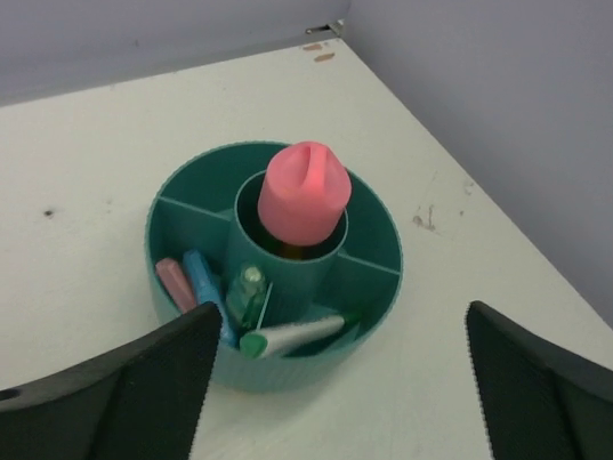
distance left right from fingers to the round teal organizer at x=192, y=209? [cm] left: 8.7 centimetres
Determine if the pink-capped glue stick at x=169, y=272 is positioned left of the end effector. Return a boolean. true
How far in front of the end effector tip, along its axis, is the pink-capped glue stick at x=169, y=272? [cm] 8.3 centimetres
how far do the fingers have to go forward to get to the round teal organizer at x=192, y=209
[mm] 107 millimetres
